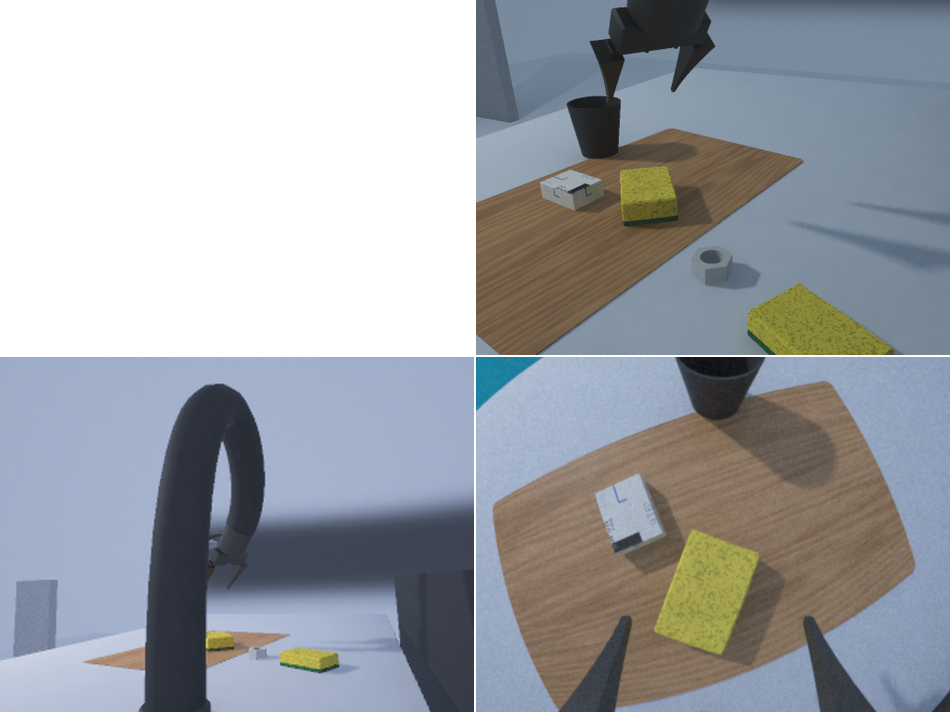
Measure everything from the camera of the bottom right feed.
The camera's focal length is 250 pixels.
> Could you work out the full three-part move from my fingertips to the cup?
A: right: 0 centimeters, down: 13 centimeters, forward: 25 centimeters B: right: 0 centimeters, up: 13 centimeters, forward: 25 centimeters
B: right: 0 centimeters, up: 13 centimeters, forward: 25 centimeters
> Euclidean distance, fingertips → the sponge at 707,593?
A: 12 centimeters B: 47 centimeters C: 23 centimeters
A: 12 centimeters
